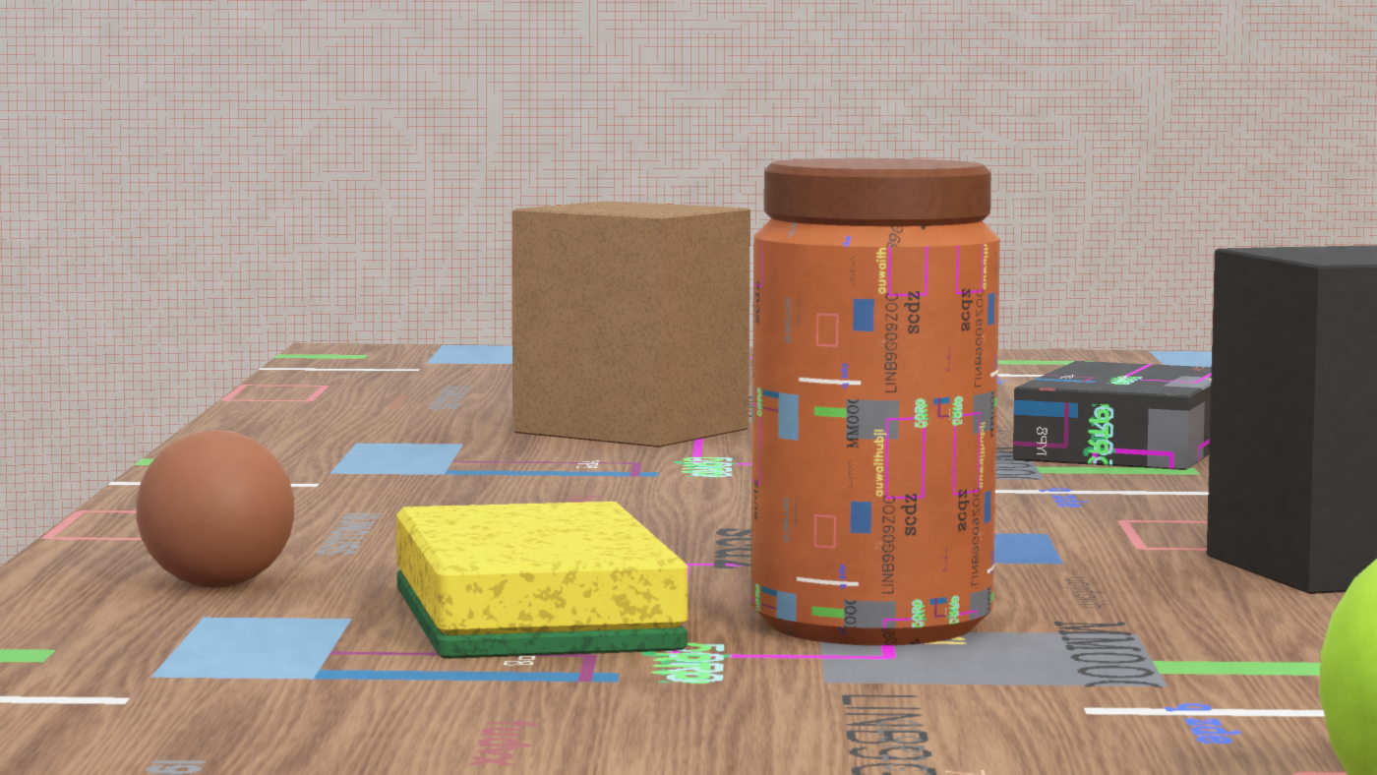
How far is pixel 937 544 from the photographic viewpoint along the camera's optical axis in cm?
85.2

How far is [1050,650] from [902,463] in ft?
0.211

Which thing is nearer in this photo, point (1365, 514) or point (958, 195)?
point (958, 195)

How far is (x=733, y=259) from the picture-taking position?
1.261m

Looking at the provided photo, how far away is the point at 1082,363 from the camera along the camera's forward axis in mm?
1273

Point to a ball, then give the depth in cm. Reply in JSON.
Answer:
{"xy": [214, 508], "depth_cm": 91.1}

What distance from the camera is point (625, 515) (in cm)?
91.7

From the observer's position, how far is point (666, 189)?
4.333 metres

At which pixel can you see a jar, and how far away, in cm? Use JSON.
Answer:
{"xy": [874, 400], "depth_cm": 84.3}

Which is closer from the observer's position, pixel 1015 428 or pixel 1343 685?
pixel 1343 685

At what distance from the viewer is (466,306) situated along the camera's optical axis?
4278mm

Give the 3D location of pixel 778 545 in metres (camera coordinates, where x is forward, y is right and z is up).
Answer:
(0.861, 0.024, -0.042)

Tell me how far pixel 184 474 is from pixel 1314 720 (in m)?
0.331

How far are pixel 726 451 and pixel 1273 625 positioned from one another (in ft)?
1.189

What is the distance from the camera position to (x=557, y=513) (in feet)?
3.019

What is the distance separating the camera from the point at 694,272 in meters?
1.238

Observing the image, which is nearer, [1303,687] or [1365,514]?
[1303,687]

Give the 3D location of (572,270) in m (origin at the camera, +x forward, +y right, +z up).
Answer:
(1.241, -0.045, 0.045)

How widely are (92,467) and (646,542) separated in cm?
338.6
